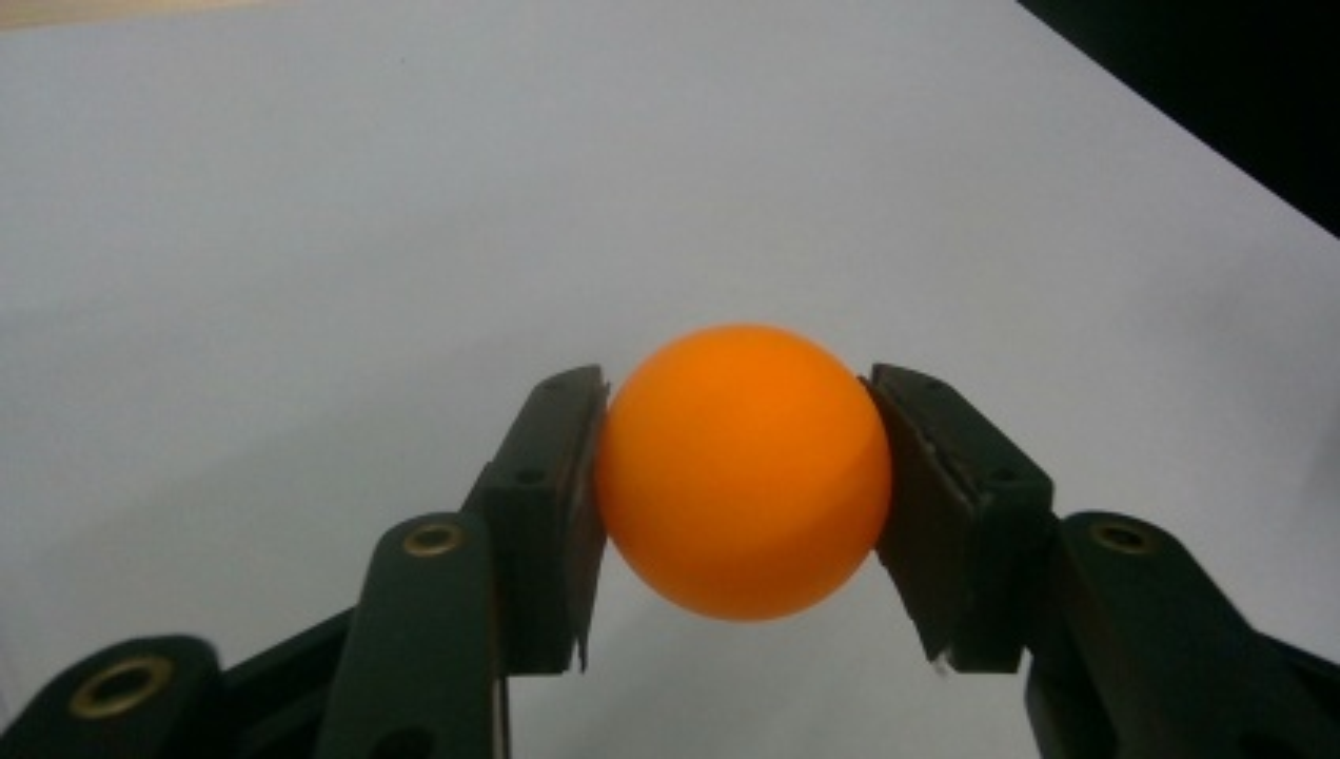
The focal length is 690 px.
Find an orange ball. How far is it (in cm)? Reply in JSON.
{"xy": [741, 456], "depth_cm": 7.0}
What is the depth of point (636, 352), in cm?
22.1
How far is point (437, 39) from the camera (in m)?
0.278
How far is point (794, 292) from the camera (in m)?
0.254
